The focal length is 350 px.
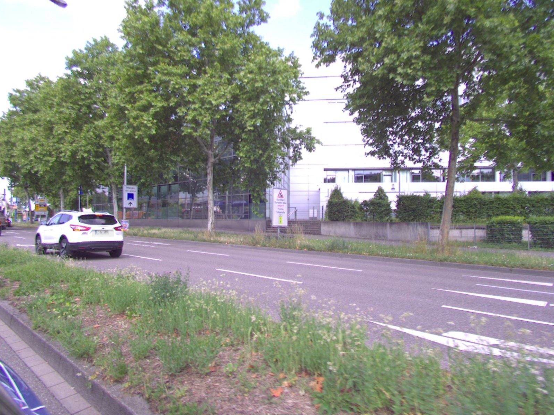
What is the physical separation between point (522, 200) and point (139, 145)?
24452 millimetres

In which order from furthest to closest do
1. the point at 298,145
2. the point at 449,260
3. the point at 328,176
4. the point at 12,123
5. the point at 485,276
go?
the point at 328,176
the point at 12,123
the point at 298,145
the point at 449,260
the point at 485,276

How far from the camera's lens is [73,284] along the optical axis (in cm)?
635

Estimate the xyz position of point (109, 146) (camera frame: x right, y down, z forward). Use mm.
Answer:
(-16408, -5831, 34183)

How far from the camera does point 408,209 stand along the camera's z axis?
2333 centimetres

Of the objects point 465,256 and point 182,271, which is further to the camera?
point 465,256

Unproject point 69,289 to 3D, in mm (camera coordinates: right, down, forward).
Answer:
(-3452, 1329, 5826)

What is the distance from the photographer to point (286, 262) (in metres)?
12.4

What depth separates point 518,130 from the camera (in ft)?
91.5

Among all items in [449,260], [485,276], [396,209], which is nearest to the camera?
[485,276]

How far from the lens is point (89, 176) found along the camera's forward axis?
109ft

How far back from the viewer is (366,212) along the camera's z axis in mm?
25399

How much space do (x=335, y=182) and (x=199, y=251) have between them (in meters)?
41.3

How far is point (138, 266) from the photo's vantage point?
10655 mm

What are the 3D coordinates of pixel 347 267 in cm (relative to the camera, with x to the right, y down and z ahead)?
(230, 189, 1122)

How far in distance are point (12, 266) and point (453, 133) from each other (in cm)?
1721

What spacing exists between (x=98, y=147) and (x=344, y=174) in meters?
36.9

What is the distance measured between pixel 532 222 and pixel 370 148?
36940mm

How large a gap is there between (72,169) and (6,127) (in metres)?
15.0

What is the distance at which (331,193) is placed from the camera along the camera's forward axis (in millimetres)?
48098

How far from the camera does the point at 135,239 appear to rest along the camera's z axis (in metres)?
9.88

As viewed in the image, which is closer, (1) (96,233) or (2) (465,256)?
(1) (96,233)

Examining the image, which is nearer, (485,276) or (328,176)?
(485,276)
